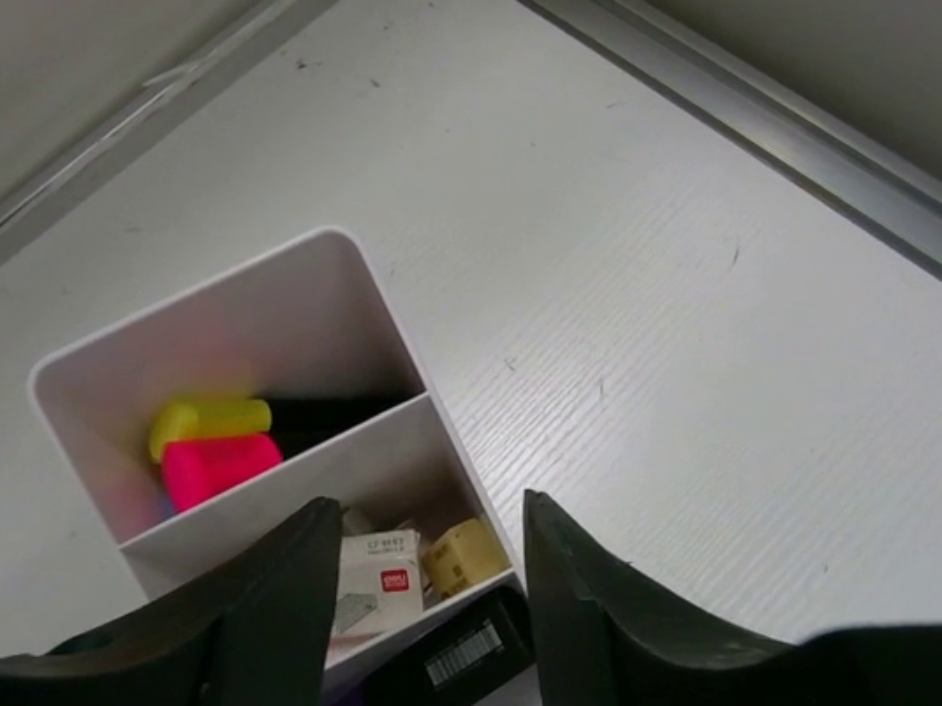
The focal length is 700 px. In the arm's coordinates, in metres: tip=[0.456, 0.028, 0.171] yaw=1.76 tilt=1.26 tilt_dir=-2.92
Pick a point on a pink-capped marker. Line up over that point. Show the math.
Pink-capped marker: at (199, 467)
Where the gripper would land: (467, 571)
Gap right in the image ≈ -0.075 m
Gap up in the image ≈ 0.027 m
Image right, in the arm's axes = (cos(yaw), sin(yaw)) = (cos(1.76), sin(1.76)) = (-0.188, 0.982)
Image up, in the arm's axes = (-sin(yaw), cos(yaw)) = (-0.982, -0.188)
Move = gap right * image right + gap up * image up = -0.075 * (-0.188, 0.982) + 0.027 * (-0.982, -0.188) = (-0.012, -0.079) m
Target = tip + move = (0.456, 0.028) + (-0.012, -0.079) = (0.444, -0.051) m
Length of the move = sqrt((-0.012)^2 + (-0.079)^2) = 0.080 m
Lined up already (within 0.02 m)? 0.080 >= 0.02, so no
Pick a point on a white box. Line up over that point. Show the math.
White box: at (298, 323)
Where the gripper would land: (467, 571)
Gap right in the image ≈ -0.047 m
Gap up in the image ≈ 0.070 m
Image right, in the arm's axes = (cos(yaw), sin(yaw)) = (cos(1.76), sin(1.76)) = (-0.188, 0.982)
Image up, in the arm's axes = (-sin(yaw), cos(yaw)) = (-0.982, -0.188)
Move = gap right * image right + gap up * image up = -0.047 * (-0.188, 0.982) + 0.070 * (-0.982, -0.188) = (-0.060, -0.059) m
Target = tip + move = (0.456, 0.028) + (-0.060, -0.059) = (0.396, -0.031) m
Length of the move = sqrt((-0.060)^2 + (-0.059)^2) = 0.084 m
Lined up already (within 0.02 m)? 0.084 >= 0.02, so no
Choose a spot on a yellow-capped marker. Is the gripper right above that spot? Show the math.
Yellow-capped marker: at (189, 416)
Where the gripper would land: (467, 571)
Gap right in the image ≈ -0.081 m
Gap up in the image ≈ 0.044 m
Image right, in the arm's axes = (cos(yaw), sin(yaw)) = (cos(1.76), sin(1.76)) = (-0.188, 0.982)
Image up, in the arm's axes = (-sin(yaw), cos(yaw)) = (-0.982, -0.188)
Move = gap right * image right + gap up * image up = -0.081 * (-0.188, 0.982) + 0.044 * (-0.982, -0.188) = (-0.028, -0.088) m
Target = tip + move = (0.456, 0.028) + (-0.028, -0.088) = (0.428, -0.060) m
Length of the move = sqrt((-0.028)^2 + (-0.088)^2) = 0.092 m
Lined up (within 0.02 m)? 0.092 >= 0.02, so no
